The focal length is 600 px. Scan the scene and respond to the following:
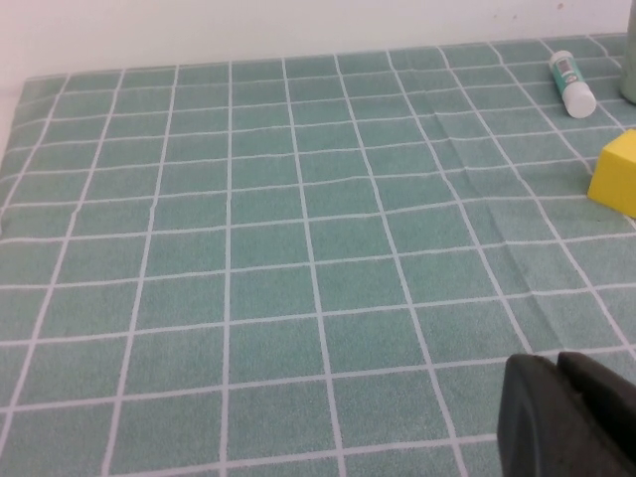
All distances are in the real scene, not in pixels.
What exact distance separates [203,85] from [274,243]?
0.792 ft

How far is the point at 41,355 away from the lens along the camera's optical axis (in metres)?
0.302

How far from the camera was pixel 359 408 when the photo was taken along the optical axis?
0.273 meters

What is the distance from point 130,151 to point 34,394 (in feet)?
0.738

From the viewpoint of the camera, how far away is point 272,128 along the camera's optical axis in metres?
0.480

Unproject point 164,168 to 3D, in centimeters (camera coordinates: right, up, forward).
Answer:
(-11.2, 5.6, 43.9)

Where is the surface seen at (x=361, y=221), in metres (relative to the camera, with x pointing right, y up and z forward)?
(0.026, 0.015, 0.382)

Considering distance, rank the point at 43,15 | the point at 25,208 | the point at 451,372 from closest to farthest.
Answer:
1. the point at 451,372
2. the point at 25,208
3. the point at 43,15

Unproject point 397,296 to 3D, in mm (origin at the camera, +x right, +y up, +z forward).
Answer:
(43, -28, 329)

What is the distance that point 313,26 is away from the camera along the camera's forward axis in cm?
57.6

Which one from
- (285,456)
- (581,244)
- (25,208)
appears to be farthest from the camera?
(25,208)

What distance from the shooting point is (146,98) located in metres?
0.528

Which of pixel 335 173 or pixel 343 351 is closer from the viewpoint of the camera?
pixel 343 351

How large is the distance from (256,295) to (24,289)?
0.130m

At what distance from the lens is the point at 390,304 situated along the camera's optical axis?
1.063ft

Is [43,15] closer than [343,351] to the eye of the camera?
No

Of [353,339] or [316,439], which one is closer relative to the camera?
[316,439]

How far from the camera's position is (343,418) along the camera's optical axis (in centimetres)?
26.9

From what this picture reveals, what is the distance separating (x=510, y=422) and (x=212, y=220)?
301 mm

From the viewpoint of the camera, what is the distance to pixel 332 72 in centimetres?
56.0

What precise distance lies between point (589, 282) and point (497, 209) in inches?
3.04

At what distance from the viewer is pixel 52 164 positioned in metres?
0.447

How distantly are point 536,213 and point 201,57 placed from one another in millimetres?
358
